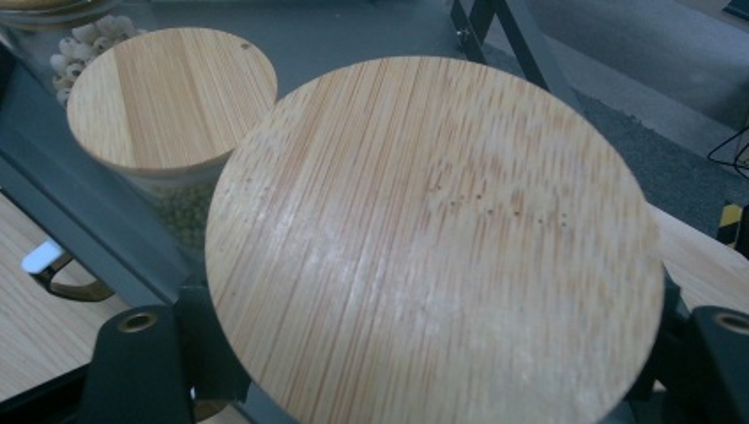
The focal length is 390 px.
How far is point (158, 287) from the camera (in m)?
0.175
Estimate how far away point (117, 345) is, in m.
0.068
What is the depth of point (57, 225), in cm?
16.7
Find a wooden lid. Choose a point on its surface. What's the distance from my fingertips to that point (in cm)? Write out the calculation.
Where the fingertips would meet: pixel (403, 234), depth ~ 11.2 cm
Wooden lid: pixel (172, 94), depth ~ 12.5 cm
Ahead = object depth - fingertip depth = 12.5 - 11.2 = 1.3 cm
Right of the fingertips ~ -7.5 cm
Down from the fingertips ~ -4.5 cm
Distance = sqrt(ahead**2 + right**2 + down**2) = sqrt(1.3**2 + (-7.5)**2 + (-4.5)**2) = 8.8 cm
